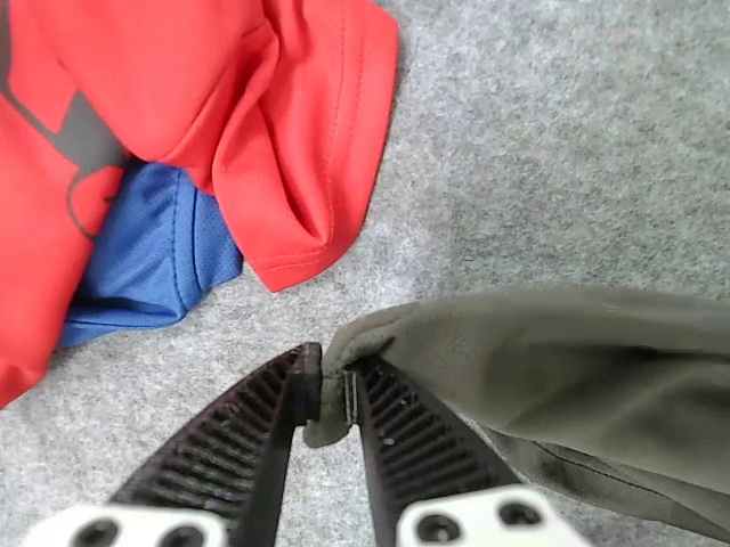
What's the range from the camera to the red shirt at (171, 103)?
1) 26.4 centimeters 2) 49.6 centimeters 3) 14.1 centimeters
3
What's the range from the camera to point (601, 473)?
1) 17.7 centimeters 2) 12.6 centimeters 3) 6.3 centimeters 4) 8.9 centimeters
1
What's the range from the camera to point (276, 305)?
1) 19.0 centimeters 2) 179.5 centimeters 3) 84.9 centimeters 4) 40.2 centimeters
1
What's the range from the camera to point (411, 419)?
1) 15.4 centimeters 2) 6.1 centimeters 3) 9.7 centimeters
3
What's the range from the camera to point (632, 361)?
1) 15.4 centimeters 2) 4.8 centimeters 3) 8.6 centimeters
1
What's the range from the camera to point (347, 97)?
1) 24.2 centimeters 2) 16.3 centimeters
2
